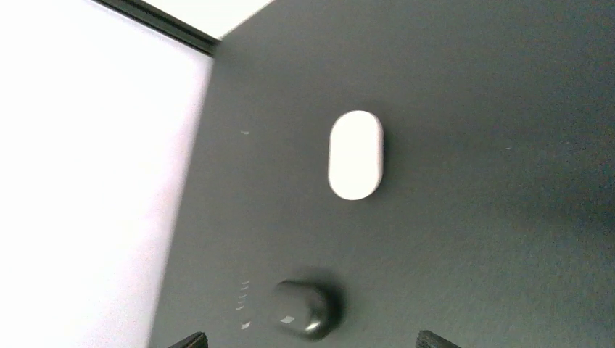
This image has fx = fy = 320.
[request] So how far away from us is the surface at (17, 235) in this picture, in cm?
[reply] 46.2cm
[request] What's the distance to the surface at (391, 219) from the camera position, in cm?
[reply] 21.6cm
[request] Depth to the surface at (537, 188), please. Use cm.
[reply] 15.5cm
